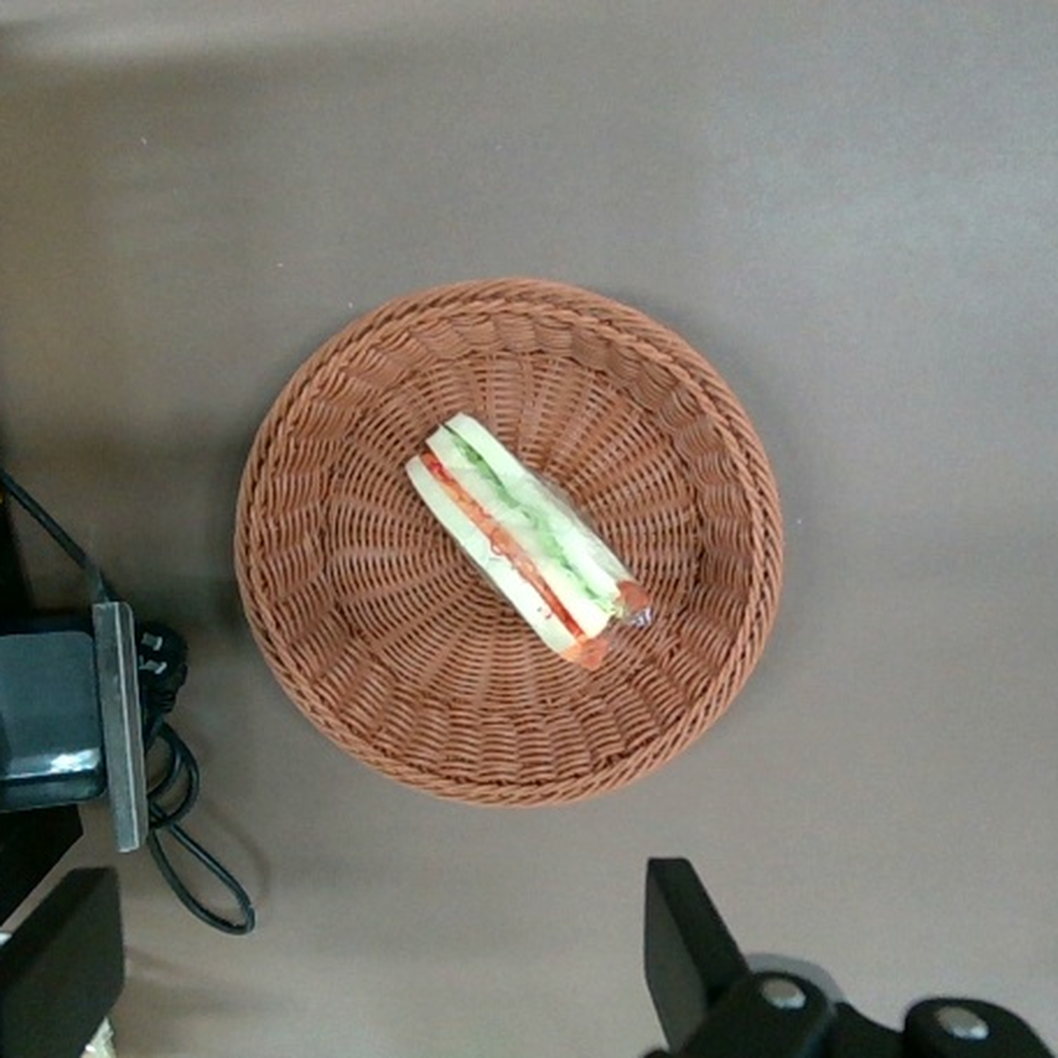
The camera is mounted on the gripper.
In this image, is the sandwich narrower than 4.1 cm? (yes/no)
Answer:
No
I'd like to know the width of the basket. (in cm) Digits only.
Answer:
29.2
